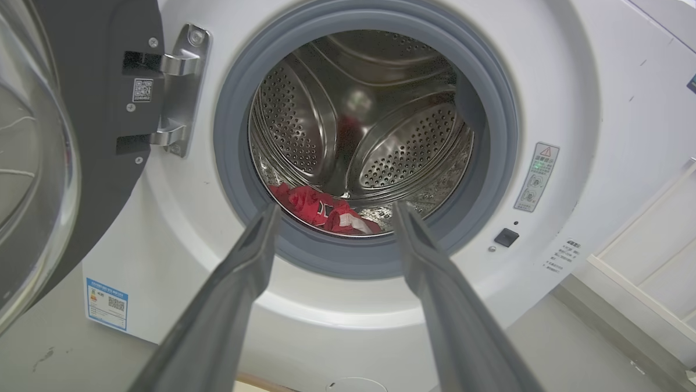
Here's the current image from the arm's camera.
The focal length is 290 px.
For this image, determine the depth of the spot at pixel (x=552, y=304).
=> ~1385 mm.
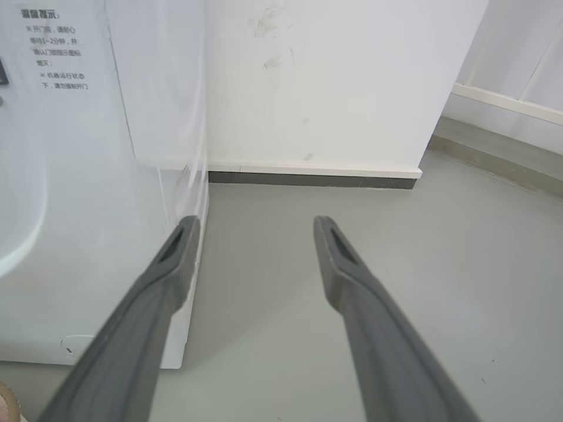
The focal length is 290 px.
For this image, determine the depth of the spot at pixel (x=372, y=36).
=> ~726 mm.
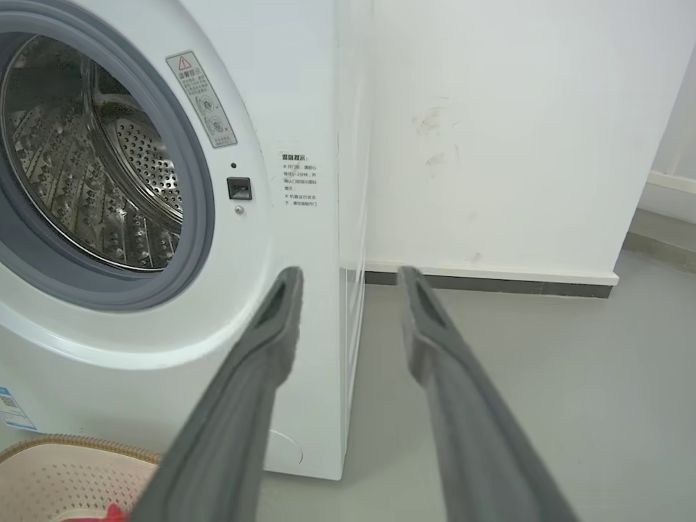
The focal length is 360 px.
For this image, determine the depth of the spot at pixel (x=315, y=255).
=> ~356 mm.
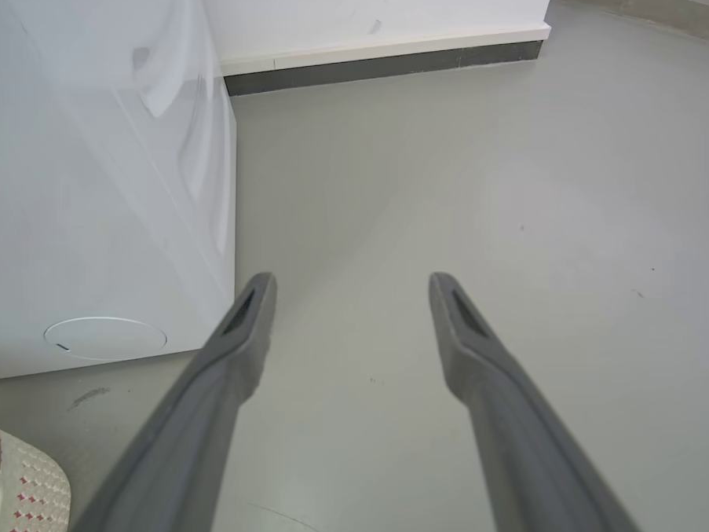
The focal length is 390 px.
For this image, determine the depth of the spot at pixel (x=44, y=40).
=> ~179 mm.
